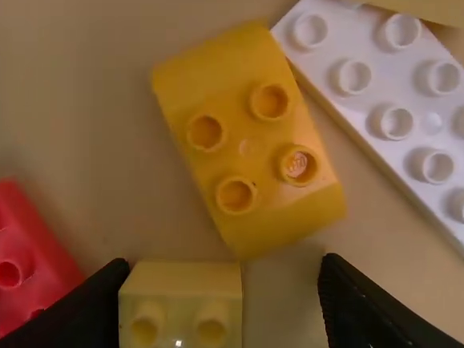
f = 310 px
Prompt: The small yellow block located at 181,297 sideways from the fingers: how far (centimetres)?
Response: left: 1.2

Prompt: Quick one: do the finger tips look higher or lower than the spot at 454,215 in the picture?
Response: lower

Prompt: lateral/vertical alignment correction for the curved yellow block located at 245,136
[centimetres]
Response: right: 0.5, up: 4.4

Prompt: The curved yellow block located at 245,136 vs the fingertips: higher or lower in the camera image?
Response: higher

